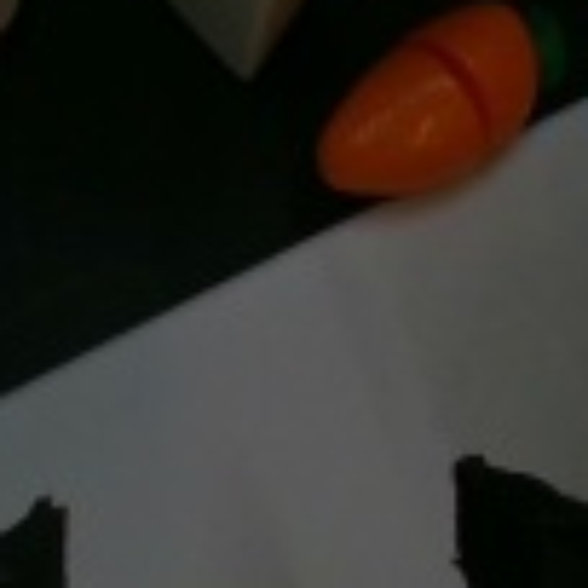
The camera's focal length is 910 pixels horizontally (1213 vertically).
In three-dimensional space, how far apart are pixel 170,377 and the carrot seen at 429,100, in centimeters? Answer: Around 10.4 centimeters.
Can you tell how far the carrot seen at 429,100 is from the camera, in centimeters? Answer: Around 28.8 centimeters.
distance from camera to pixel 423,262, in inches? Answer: Around 12.3 inches.
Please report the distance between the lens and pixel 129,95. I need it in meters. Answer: Around 0.303 meters.
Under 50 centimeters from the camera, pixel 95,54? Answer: Yes.
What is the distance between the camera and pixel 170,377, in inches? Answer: Around 11.3 inches.
